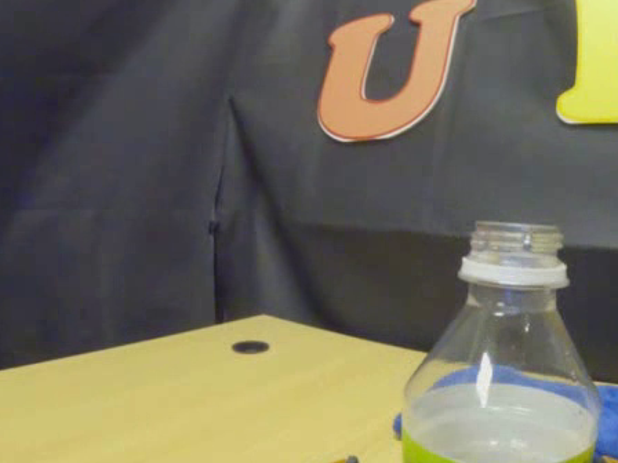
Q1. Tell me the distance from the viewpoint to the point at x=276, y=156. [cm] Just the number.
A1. 84.2

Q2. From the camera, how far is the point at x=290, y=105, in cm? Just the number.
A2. 86.5

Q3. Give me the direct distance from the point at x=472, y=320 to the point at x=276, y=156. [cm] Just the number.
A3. 76.2

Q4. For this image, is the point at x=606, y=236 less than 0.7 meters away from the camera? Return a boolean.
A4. True

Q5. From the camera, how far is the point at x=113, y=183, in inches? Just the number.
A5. 42.9

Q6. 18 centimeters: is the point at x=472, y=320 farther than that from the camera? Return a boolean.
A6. False

